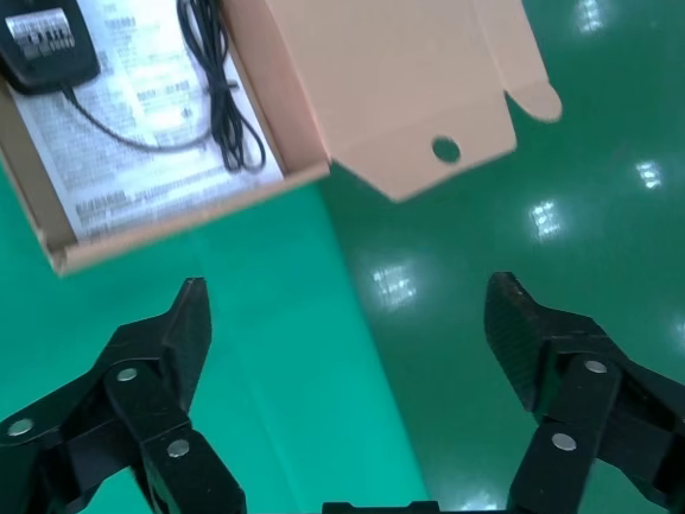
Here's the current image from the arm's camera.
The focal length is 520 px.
The distance between the lens and pixel (455, 228) is 470mm.
Seen from the camera, pixel (211, 296) lies at a depth of 353mm.
The Euclidean distance from pixel (626, 112) to pixel (455, 228) measures 267mm.
Pixel (211, 296) and pixel (125, 11) are 196mm apart.
Of the two, pixel (125, 11) and pixel (556, 420), the farther is pixel (125, 11).
Measured from the camera, the closer of pixel (467, 97) and pixel (626, 112) is pixel (467, 97).
The actual distance between pixel (556, 420) and pixel (316, 16) is close to 342mm.
Pixel (316, 16) lies at roughly 366mm from the camera.
